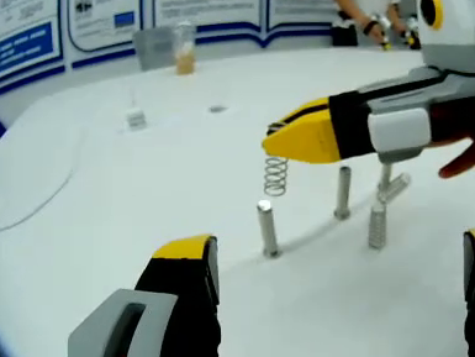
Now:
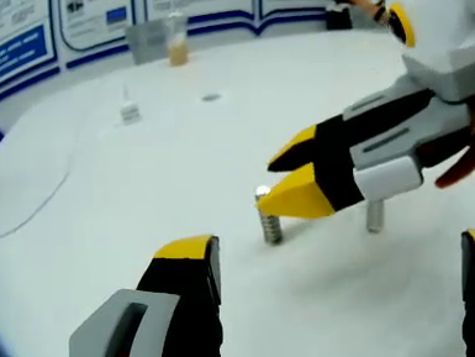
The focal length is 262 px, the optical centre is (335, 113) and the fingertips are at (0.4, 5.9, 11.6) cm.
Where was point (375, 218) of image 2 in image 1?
[377, 233]
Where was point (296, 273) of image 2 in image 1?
[296, 282]
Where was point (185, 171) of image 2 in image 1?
[189, 180]
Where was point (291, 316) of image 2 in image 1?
[290, 324]
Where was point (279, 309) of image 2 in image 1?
[278, 316]
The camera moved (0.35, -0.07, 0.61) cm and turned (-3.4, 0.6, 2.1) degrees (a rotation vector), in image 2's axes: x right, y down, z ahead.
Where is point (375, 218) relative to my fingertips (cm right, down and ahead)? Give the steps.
Same point in image 1: (377, 233)
Lens distortion: too large to triangulate
Estimated depth ≈ 22.1 cm
Right of the camera ≈ 3.6 cm
Down from the camera ≈ 9.4 cm
From the fingertips = (right, down, depth) - fingertips = (3.6, 9.4, 22.1) - (0.4, 5.9, 11.6) = (3.2, 3.5, 10.5) cm
Would closing now pinch that exact spot? no
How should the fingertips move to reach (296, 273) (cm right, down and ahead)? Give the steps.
Same point in image 1: (296, 282)
Lens distortion: too large to triangulate
Estimated depth ≈ 17.3 cm
Right of the camera ≈ -3.0 cm
Down from the camera ≈ 12.3 cm
From the fingertips = (right, down, depth) - fingertips = (-3.0, 12.3, 17.3) - (0.4, 5.9, 11.6) = (-3.4, 6.4, 5.7) cm
Would closing now pinch that exact spot? no
